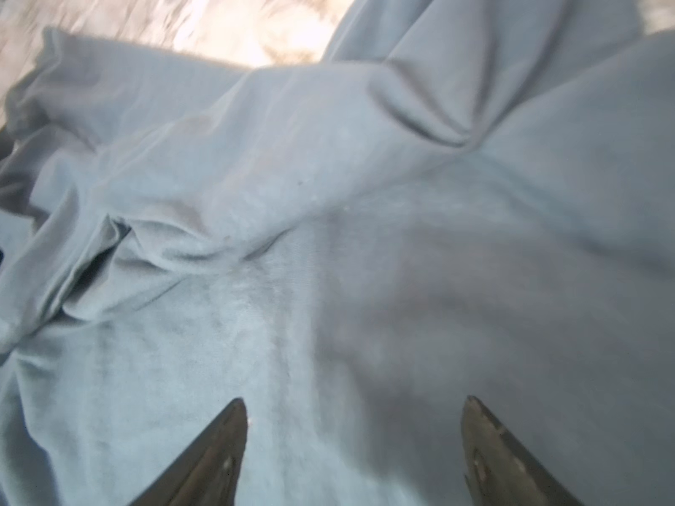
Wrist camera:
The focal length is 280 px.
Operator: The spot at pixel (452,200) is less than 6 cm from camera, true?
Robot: No.
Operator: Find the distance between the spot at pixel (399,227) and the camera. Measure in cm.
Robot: 12.4 cm.
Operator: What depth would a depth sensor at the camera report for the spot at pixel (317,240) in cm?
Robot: 14.0 cm.
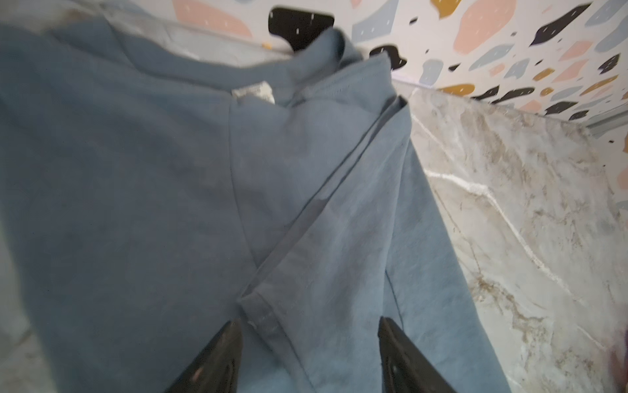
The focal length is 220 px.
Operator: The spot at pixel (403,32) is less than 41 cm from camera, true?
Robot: Yes.
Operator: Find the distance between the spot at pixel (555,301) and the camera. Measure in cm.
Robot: 26.1 cm.
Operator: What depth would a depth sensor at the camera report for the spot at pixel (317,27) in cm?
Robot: 19.4 cm.
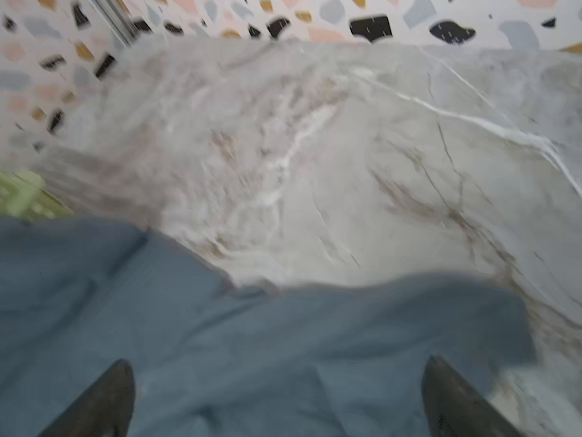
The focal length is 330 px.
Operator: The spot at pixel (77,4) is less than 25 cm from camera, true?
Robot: No.
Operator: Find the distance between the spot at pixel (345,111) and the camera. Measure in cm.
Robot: 37.4 cm.
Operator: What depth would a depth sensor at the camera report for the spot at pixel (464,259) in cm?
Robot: 26.9 cm.
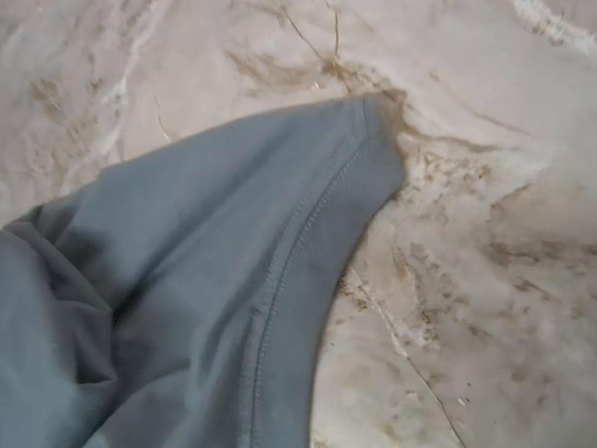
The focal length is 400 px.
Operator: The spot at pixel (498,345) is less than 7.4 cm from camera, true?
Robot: No.
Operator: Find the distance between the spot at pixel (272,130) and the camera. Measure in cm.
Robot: 20.3 cm.
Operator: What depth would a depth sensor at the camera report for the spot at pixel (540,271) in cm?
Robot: 14.4 cm.
